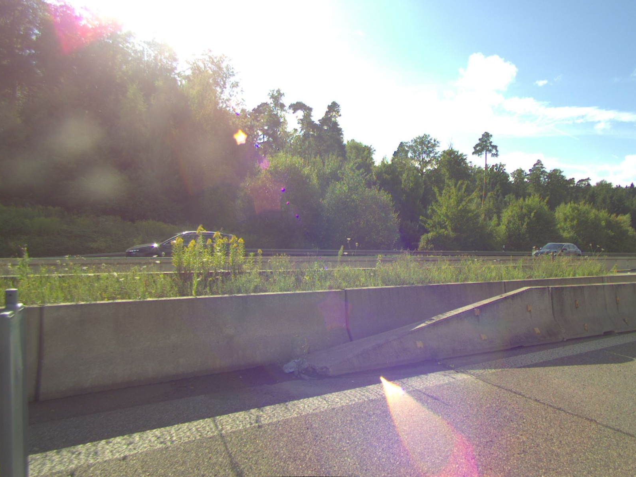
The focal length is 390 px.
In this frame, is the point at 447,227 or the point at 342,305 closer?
the point at 342,305

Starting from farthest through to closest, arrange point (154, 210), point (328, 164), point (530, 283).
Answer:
point (328, 164)
point (154, 210)
point (530, 283)

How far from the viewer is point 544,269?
340 inches

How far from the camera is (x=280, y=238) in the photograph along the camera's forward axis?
1128 inches

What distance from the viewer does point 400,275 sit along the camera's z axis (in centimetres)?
642

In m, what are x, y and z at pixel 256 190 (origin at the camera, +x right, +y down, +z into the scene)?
(-4.20, -3.14, 26.60)

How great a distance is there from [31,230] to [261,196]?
44.3 ft

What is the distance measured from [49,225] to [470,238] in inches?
1406

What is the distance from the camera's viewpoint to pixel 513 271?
309 inches

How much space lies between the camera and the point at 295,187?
2784 cm

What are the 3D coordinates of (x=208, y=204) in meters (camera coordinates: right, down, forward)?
(-10.98, -3.26, 39.02)

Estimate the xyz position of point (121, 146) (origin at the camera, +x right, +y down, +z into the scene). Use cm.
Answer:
(-2014, -905, 3991)

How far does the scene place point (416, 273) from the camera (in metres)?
6.36

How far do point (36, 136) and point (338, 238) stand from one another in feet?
104

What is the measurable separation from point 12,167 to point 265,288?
4113 cm

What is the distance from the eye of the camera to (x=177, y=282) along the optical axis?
499 centimetres

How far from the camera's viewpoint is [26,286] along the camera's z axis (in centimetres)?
409

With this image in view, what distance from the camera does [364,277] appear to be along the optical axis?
6.67 m

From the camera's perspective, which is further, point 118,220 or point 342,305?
point 118,220

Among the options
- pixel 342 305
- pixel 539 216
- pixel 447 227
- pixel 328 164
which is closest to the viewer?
pixel 342 305

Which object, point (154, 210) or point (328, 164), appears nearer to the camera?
point (154, 210)

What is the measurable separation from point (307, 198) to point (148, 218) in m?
13.7

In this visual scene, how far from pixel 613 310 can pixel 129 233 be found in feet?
85.9
